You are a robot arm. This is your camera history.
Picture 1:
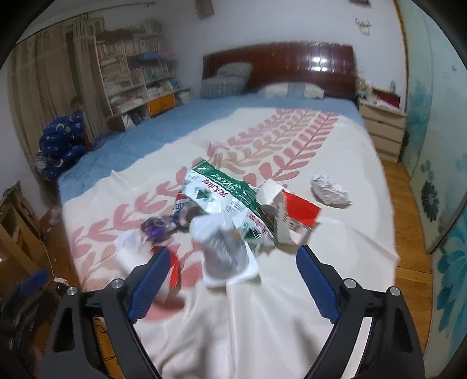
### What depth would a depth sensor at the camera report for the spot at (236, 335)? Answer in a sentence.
I'd estimate 0.133 metres.

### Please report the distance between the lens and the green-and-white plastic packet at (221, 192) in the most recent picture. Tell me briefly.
Estimated at 0.266 metres.

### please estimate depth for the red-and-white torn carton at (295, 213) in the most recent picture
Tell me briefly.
About 0.251 metres.

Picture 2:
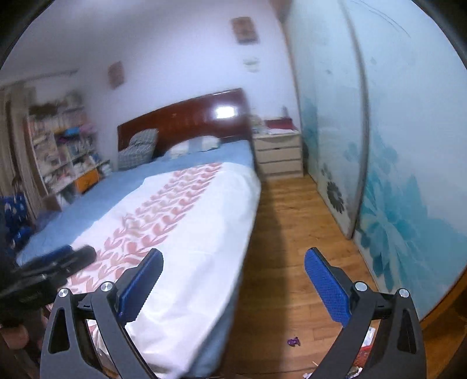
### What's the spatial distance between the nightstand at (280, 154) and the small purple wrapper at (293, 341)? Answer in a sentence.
It's about 1.628 metres.

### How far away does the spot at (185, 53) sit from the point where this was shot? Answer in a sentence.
That's 1.584 metres.

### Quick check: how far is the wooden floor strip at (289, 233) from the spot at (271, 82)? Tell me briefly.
~1.663 metres

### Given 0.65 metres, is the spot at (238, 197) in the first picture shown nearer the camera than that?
Yes.

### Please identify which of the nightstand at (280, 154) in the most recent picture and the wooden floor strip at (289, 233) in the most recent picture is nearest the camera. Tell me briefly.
The wooden floor strip.

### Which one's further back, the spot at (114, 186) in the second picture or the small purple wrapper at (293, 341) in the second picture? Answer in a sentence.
That's the spot at (114, 186) in the second picture.

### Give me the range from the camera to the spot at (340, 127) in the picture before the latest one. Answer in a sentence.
It's 0.612 metres away.

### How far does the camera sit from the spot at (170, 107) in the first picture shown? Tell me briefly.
Close to 1.933 metres.

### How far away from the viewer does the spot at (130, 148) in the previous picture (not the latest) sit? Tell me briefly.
Somewhere near 0.822 metres.

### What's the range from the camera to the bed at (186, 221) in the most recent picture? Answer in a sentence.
The depth is 0.600 metres.

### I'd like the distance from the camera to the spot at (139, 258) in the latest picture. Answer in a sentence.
The depth is 0.438 metres.

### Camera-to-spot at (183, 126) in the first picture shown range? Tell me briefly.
Depth: 0.944 metres.

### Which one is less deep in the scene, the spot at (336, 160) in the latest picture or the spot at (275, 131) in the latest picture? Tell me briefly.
Closer: the spot at (336, 160) in the latest picture

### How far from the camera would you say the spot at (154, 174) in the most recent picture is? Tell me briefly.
1.300 metres from the camera.

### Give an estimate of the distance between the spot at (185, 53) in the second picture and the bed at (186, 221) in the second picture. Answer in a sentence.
My estimate is 2.144 metres.

